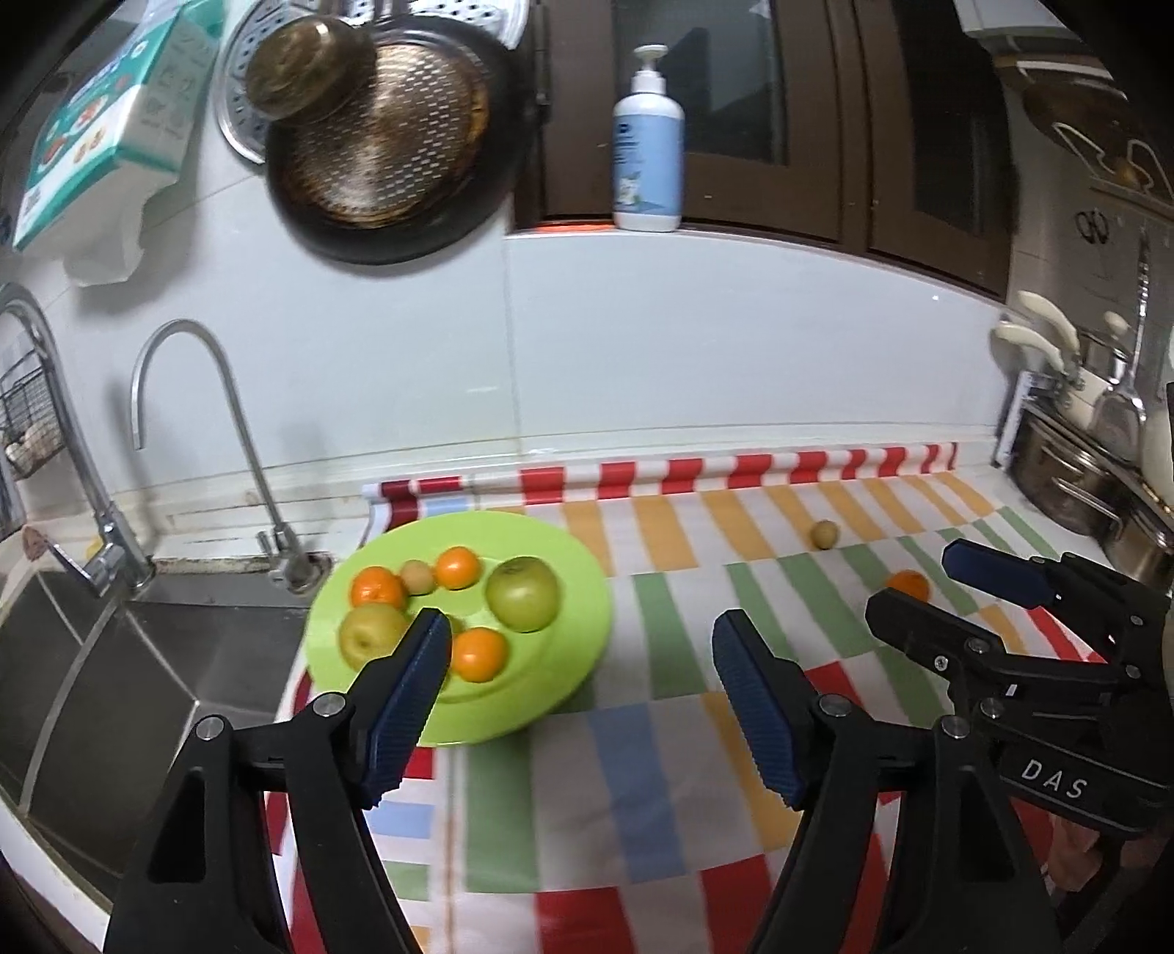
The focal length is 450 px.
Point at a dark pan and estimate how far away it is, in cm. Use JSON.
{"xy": [389, 147], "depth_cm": 23.0}
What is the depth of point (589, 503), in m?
0.439
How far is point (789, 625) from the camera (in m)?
0.299
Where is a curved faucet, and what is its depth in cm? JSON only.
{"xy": [243, 428], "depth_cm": 28.1}
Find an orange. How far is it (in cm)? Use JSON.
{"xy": [478, 653], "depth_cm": 25.3}
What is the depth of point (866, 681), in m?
0.248
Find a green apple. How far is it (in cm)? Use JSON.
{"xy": [522, 594], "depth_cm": 27.9}
